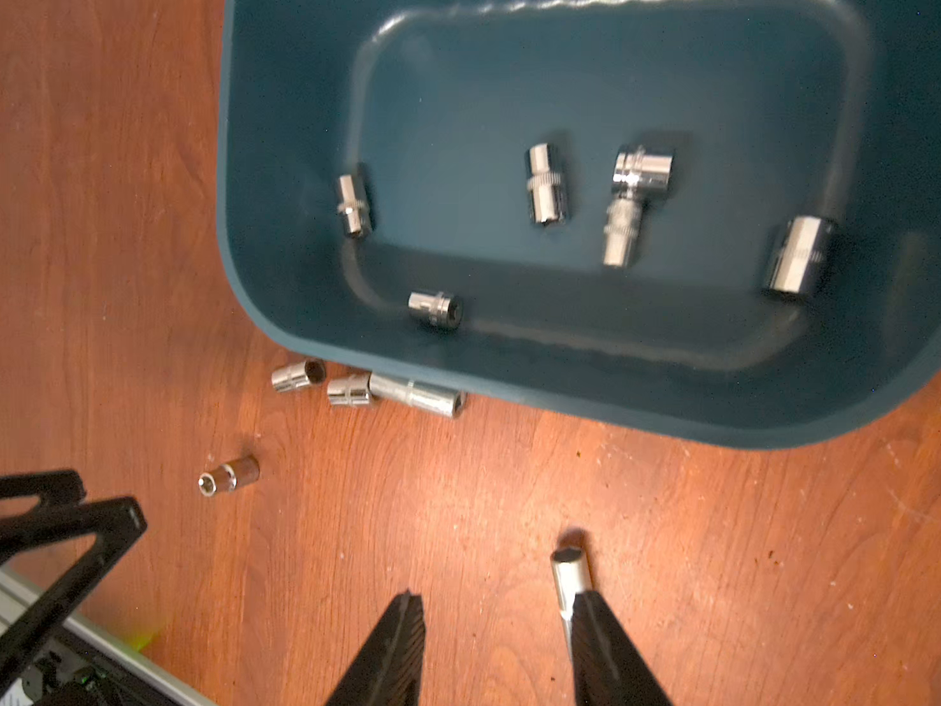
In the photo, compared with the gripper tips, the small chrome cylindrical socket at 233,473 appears higher.
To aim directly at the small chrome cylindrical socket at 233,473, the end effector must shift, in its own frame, down.
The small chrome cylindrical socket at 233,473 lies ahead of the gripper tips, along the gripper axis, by 14.1 cm.
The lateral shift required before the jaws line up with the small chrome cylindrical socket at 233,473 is 16.3 cm left.
